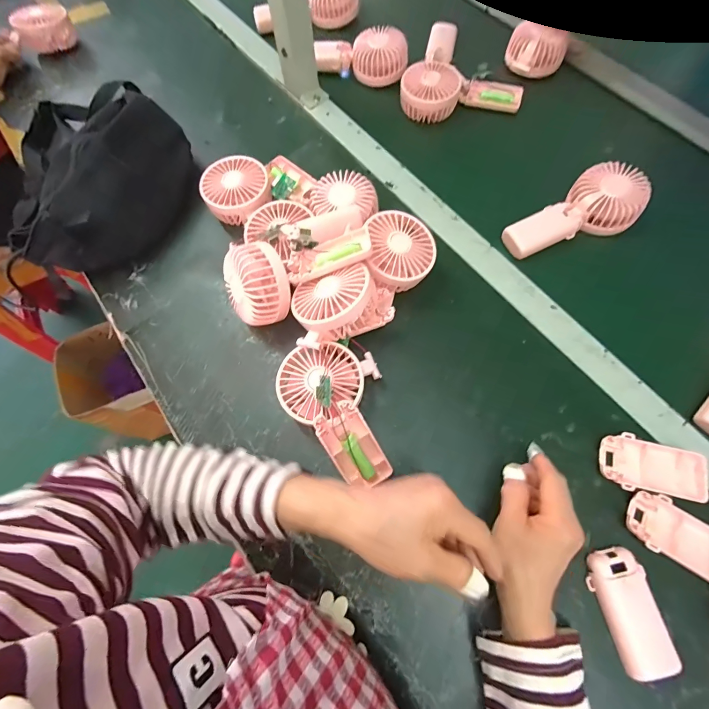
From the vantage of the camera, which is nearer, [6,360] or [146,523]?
[146,523]

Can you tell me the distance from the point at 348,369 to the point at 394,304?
0.11 metres

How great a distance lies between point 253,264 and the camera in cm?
37.0

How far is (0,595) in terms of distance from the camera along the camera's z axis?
6.04 inches

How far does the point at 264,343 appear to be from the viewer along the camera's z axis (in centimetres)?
43.1

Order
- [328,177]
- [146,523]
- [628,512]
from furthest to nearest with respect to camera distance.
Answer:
[328,177]
[628,512]
[146,523]

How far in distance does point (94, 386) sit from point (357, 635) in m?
0.91

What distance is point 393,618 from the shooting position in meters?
0.33

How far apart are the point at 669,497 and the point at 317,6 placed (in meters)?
0.86

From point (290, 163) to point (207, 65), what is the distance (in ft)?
0.97

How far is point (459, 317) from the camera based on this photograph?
426 millimetres

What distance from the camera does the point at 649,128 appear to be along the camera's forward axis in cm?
57.1

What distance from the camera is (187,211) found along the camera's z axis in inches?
19.35

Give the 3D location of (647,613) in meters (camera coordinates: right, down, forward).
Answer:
(0.259, 0.229, 0.318)

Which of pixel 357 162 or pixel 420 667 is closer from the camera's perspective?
pixel 420 667

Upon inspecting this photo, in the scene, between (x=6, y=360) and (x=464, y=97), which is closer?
(x=464, y=97)

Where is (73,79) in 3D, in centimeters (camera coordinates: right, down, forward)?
(-48.9, -47.8, 62.5)

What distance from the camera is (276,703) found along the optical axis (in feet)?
0.59

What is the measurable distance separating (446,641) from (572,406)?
26.1cm

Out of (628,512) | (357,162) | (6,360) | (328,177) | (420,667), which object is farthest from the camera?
(6,360)

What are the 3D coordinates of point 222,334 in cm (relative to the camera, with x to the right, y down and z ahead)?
(-16.0, -2.5, 43.6)

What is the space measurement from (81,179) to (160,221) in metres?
0.09

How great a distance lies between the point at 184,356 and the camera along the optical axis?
0.43 meters
